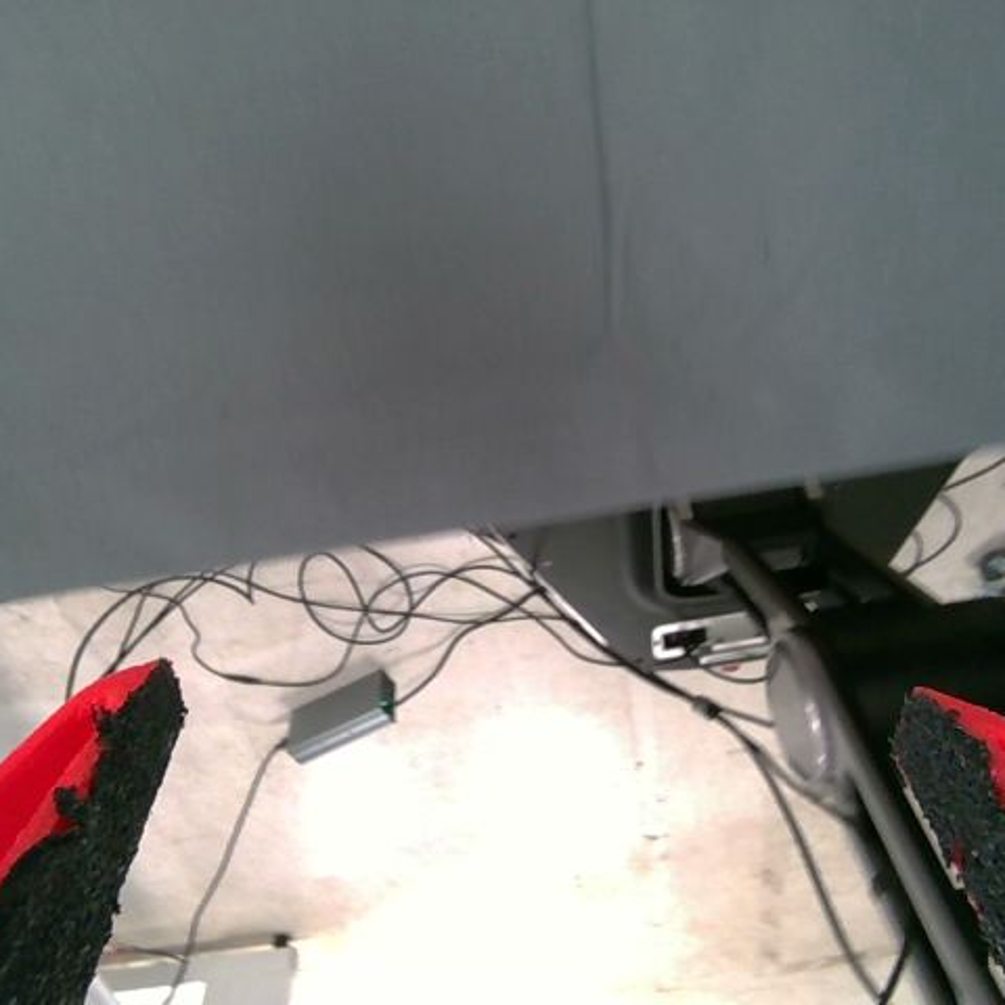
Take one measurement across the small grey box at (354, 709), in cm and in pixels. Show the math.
Real size ≈ 21.8 cm
Opposite edges: (288, 741), (394, 691)
Size in pixels = √((394 - 288)² + (741 - 691)²) = 117 px
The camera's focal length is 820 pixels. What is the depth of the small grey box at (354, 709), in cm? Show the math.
Distance from the camera = focal length · real size / size in pixels = 820 · 21.8 / 117 = 152.8 cm
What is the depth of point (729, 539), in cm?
82.8
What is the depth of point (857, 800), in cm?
51.0
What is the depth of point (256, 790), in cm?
166.0
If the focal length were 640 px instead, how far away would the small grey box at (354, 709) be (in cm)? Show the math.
Distance from the camera = focal length · real size / size in pixels = 640 · 21.8 / 117 = 119.2 cm
